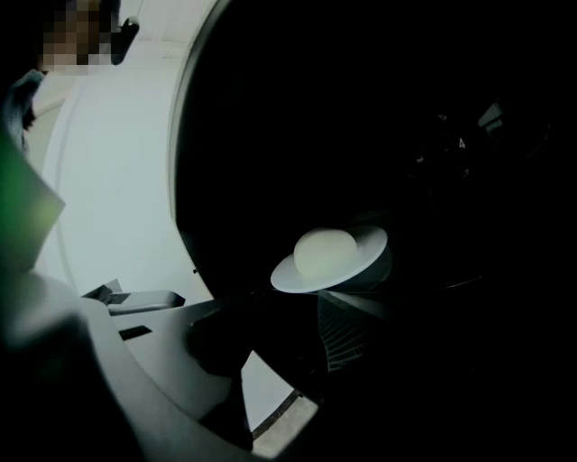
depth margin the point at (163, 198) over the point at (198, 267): 21.7 centimetres
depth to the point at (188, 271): 39.3 centimetres
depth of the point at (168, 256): 36.1 centimetres
